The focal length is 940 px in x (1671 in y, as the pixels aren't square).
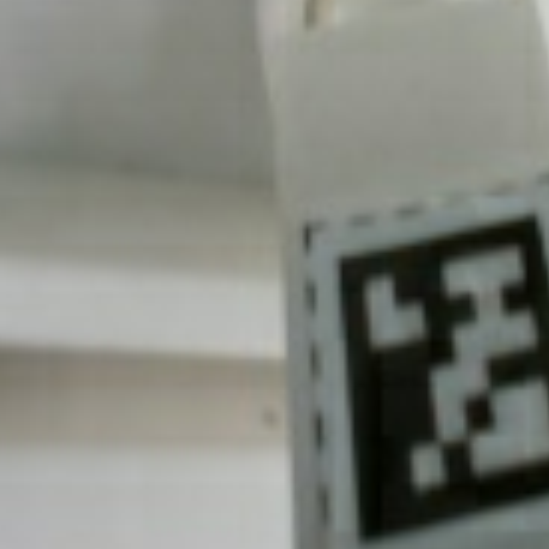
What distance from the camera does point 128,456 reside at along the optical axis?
13.4 cm

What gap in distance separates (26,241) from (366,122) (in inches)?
2.12

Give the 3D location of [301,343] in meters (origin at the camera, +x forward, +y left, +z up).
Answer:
(0.080, -0.002, -0.003)

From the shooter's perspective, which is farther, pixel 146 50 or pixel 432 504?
pixel 146 50

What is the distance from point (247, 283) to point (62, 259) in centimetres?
2.4

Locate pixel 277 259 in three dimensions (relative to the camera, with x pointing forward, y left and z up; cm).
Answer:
(13.6, 0.0, 0.1)

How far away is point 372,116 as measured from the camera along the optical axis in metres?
0.099

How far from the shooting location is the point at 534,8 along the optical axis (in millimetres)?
103

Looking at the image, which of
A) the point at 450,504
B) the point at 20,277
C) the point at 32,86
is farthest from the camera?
the point at 32,86

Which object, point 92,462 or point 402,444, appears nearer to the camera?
point 402,444

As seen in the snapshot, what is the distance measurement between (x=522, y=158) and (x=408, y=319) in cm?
2.1

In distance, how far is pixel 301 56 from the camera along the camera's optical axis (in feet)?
0.331

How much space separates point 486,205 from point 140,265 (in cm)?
5.6

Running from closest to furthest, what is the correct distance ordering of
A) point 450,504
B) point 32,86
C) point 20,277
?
point 450,504
point 20,277
point 32,86

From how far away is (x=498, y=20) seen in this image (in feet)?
0.339

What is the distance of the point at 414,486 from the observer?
71 millimetres

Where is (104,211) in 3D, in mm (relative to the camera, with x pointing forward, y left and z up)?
(141, 24, 5)

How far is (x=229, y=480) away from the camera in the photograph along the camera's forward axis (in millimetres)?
137

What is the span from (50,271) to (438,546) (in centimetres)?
7.3

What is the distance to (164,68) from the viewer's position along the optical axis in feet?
0.489

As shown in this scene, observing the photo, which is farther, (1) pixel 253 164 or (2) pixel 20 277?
(1) pixel 253 164

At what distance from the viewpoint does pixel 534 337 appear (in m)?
0.076
